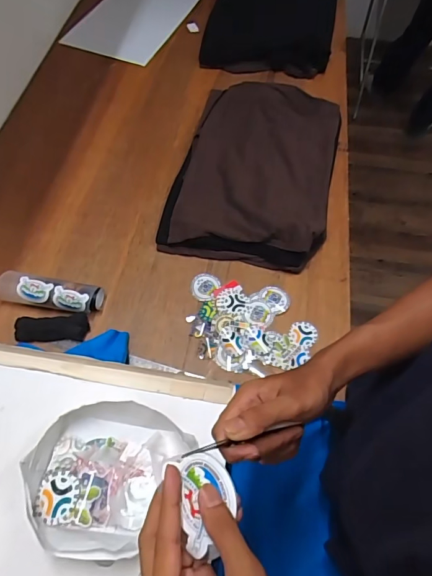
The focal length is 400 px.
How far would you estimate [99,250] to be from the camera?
33.93 inches

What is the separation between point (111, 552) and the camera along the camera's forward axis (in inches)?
17.36

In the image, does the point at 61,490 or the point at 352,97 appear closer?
the point at 61,490

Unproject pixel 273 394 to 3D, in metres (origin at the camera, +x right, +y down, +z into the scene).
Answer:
(0.053, 0.094, 0.365)

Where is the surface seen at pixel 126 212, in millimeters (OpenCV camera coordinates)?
(-199, -170, 899)

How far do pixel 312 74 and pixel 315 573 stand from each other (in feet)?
3.837

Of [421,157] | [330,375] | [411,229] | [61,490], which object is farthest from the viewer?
[421,157]

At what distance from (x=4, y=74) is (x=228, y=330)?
3.004 ft

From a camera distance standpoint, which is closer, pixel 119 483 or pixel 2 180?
pixel 119 483

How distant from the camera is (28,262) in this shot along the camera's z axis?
0.840m

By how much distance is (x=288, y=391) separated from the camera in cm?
36.2

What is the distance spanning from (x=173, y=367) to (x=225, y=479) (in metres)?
0.433

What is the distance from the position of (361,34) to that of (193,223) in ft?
7.340

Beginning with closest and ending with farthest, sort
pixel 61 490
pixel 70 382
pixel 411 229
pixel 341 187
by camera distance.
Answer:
pixel 61 490 < pixel 70 382 < pixel 341 187 < pixel 411 229

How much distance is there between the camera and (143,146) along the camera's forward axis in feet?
3.220

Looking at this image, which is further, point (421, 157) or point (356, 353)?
point (421, 157)

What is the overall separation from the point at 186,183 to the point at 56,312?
38.1cm

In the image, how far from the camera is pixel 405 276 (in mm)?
1713

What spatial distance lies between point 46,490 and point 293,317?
491 mm

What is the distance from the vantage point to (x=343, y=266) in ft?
2.733

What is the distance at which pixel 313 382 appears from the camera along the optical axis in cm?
37.3

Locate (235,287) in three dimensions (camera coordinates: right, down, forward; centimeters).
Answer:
(4.1, -0.3, 81.4)

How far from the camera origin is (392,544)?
342 millimetres
